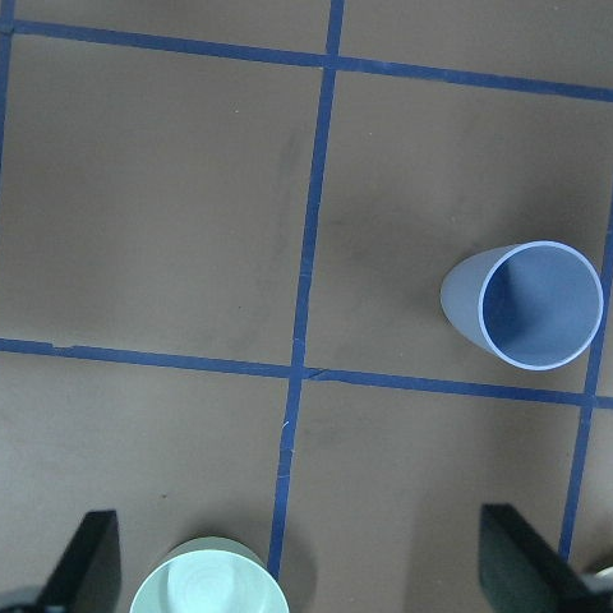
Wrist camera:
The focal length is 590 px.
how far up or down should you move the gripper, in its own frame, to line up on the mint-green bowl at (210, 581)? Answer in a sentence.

The TCP, moving up or down in the gripper frame to center on the mint-green bowl at (210, 581), needs to go 7.6 in down.

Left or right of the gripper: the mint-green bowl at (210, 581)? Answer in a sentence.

In the photo, the mint-green bowl at (210, 581) is found to the left of the gripper.

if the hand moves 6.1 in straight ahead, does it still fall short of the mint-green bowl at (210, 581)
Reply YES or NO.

YES.

